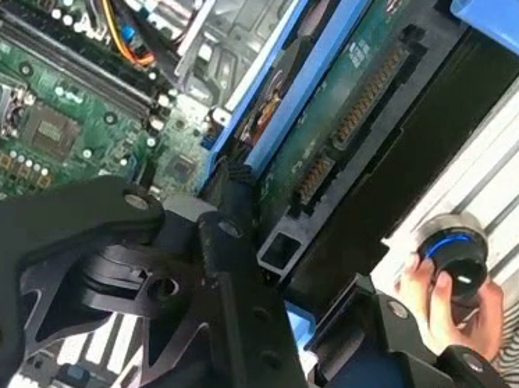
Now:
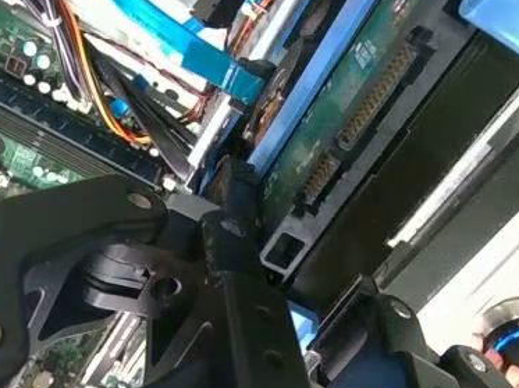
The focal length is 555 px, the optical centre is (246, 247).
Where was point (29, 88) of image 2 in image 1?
[56, 21]
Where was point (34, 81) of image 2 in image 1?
[60, 15]
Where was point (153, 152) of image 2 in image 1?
[152, 75]
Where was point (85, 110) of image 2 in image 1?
[100, 38]
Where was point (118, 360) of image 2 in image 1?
hidden
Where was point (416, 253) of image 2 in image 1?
hidden
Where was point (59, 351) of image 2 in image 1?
hidden
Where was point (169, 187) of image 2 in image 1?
[163, 103]
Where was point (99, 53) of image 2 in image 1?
out of view
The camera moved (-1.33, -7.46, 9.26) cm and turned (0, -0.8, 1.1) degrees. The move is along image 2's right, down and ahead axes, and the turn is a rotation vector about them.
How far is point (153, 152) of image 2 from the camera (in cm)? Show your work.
Same point in image 1: (152, 75)
Lens distortion: small
Without the rotation = (152, 75) rotated by (0, 0.8, -1.1) degrees = (157, 77)
Disparity in y = 77 - 152 = -75 px
Pixels from centre = 77 - 247 = -170 px
Depth = (focal length · move down - pixels from centre · move ahead) / disparity = (555 · (-7.46) - (-170) · 9.26) / (-75) = (-4140.3 - (-1574.2)) / (-75) = -2566.1 / (-75) = 34.2 cm
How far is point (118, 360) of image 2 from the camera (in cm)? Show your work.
Same point in image 1: hidden, so can't triangulate
Depth by eye ≈ 43.8 cm
